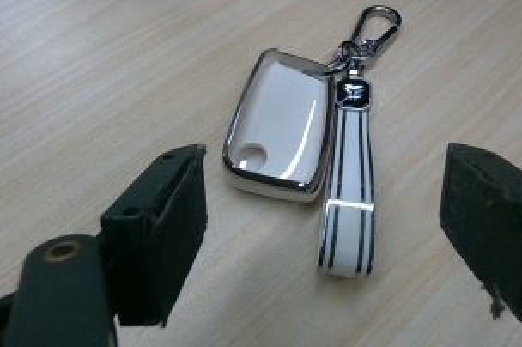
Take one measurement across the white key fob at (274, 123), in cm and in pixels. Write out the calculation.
Physical size ≈ 4.1 cm
Opposite edges: (233, 113), (328, 137)
Size in pixels = √((328 − 233)² + (137 − 113)²) = 98 px
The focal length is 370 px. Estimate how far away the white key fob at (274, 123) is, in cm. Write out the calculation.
Distance = focal length × physical size / size in pixels = 370 × 4.1 / 98 = 15.5 cm
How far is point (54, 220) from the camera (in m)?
0.143
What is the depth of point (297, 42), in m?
0.194
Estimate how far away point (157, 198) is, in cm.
7.2
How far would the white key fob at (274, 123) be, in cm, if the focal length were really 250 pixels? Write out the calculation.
Distance = focal length × physical size / size in pixels = 250 × 4.1 / 98 = 10.5 cm
